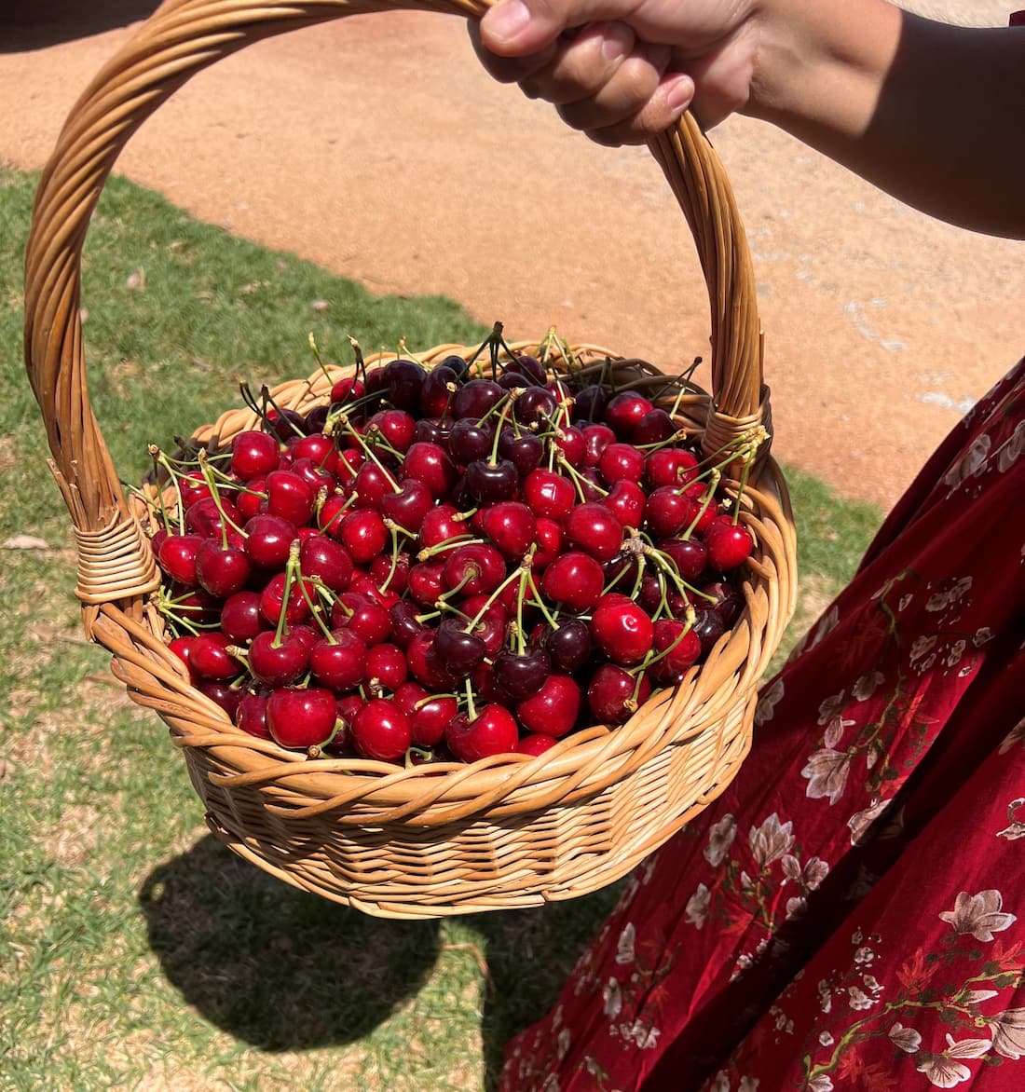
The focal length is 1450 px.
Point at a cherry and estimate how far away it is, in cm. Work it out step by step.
Location: (482, 734)
Opposite edges: (445, 742), (516, 726)
Span in the image = sqrt((516 - 445)^2 + (742 - 726)^2) = 73 px
Real span ≈ 2.5 cm
Distance = focal length * real span / span in the image = 1450 * 2.5 / 73 = 49.7 cm
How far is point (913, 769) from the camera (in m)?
0.515
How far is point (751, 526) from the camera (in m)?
0.552
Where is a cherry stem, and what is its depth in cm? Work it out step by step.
Location: (368, 451)
Opposite edges: (338, 414), (401, 491)
Span in the image = sqrt((401 - 338)^2 + (491 - 414)^2) = 99 px
Real span ≈ 4.0 cm
Distance = focal length * real span / span in the image = 1450 * 4.0 / 99 = 58.6 cm
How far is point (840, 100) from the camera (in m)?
0.522
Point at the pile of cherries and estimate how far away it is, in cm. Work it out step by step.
Location: (447, 559)
Opposite edges: (159, 594), (749, 533)
Span in the image = sqrt((749 - 159)^2 + (594 - 533)^2) = 593 px
Real span ≈ 22.1 cm
Distance = focal length * real span / span in the image = 1450 * 22.1 / 593 = 54.0 cm
